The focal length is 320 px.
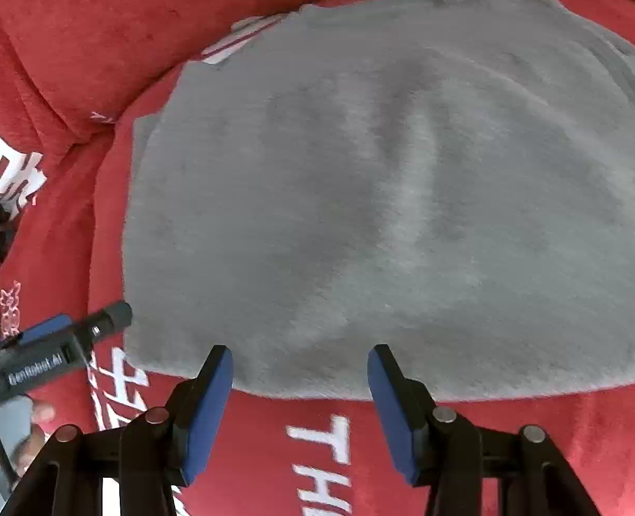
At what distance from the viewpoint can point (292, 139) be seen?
176 mm

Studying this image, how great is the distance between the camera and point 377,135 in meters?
0.154

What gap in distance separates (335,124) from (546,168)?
11.2cm

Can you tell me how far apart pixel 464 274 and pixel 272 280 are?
9.9 cm

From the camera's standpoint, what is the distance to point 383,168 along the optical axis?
152 millimetres

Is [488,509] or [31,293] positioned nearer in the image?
[488,509]

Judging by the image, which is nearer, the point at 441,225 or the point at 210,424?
the point at 210,424

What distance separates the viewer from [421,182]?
144mm

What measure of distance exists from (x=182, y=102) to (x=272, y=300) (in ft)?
0.603

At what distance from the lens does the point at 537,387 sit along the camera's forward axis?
0.415 ft

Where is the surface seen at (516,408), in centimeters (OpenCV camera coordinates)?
(10.3, 7.5, 13.0)

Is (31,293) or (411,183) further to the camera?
(31,293)

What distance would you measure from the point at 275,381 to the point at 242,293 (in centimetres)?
5.4

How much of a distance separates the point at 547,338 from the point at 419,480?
0.107 m

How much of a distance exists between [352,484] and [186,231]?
0.193m

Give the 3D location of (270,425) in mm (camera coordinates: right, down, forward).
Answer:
(-28, 103, 180)

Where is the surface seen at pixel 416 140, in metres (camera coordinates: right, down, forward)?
(0.048, -0.057, 0.145)

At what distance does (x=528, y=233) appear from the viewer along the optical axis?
12.6 cm

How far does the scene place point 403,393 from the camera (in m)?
0.084

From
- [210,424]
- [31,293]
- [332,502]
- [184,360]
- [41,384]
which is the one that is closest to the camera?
[210,424]

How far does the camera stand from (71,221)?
13.92 inches

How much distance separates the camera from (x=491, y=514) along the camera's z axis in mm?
123

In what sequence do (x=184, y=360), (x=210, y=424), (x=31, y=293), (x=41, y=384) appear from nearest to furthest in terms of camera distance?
1. (x=210, y=424)
2. (x=41, y=384)
3. (x=184, y=360)
4. (x=31, y=293)
